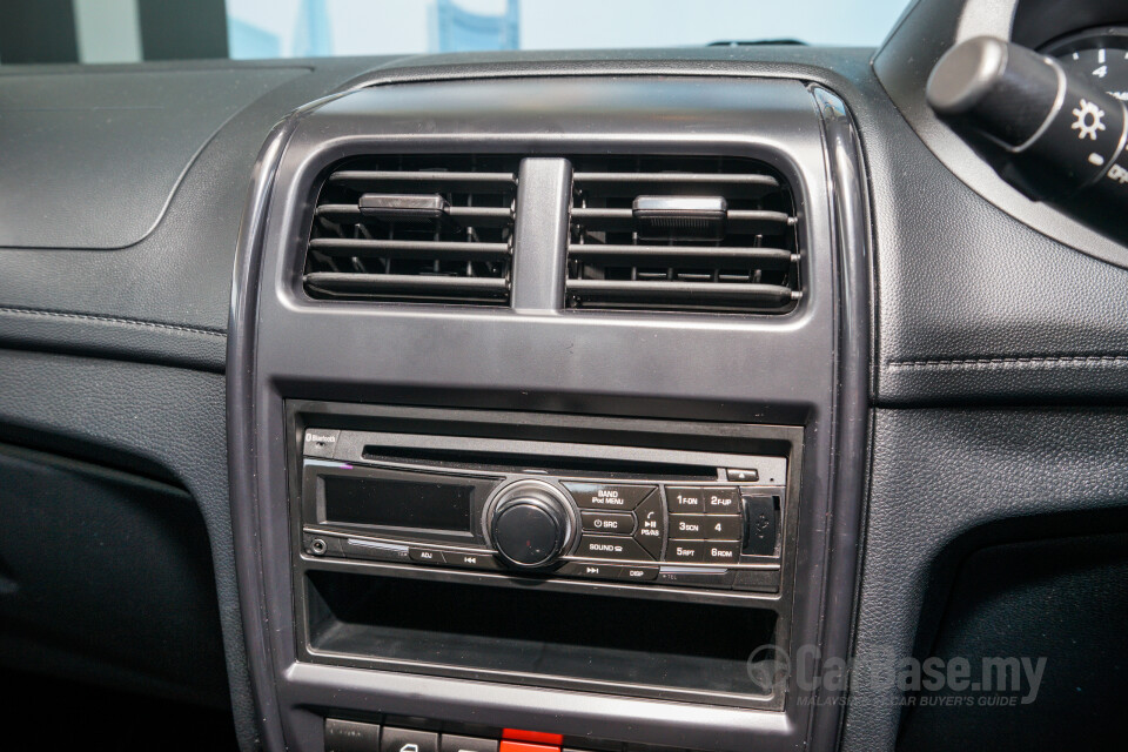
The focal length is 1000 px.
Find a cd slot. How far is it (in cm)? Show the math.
Position in the image: (538, 462)
Edges: (362, 455), (714, 472)
Span in pixels = √((714 − 362)² + (472 − 455)²) = 352 px
Real span ≈ 13.1 cm
Distance from the camera = focal length × real span / span in pixels = 1000 × 13.1 / 352 = 37.2 cm
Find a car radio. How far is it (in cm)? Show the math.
Position in the image: (543, 508)
Edges: (303, 490), (779, 525)
Span in pixels = √((779 − 303)² + (525 − 490)²) = 477 px
Real span ≈ 17.5 cm
Distance from the camera = focal length × real span / span in pixels = 1000 × 17.5 / 477 = 36.7 cm
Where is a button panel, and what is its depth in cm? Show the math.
Position in the image: (626, 536)
Edges: (306, 550), (778, 529)
Span in pixels = √((778 − 306)² + (550 − 529)²) = 472 px
Real span ≈ 17.2 cm
Distance from the camera = focal length × real span / span in pixels = 1000 × 17.2 / 472 = 36.4 cm
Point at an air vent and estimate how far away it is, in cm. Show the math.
Position in the image: (682, 236)
Edges: (571, 227), (797, 246)
Span in pixels = √((797 − 571)² + (246 − 227)²) = 227 px
Real span ≈ 8.2 cm
Distance from the camera = focal length × real span / span in pixels = 1000 × 8.2 / 227 = 36.1 cm
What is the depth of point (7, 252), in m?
0.449
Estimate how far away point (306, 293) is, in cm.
38.7
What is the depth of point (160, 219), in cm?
43.0
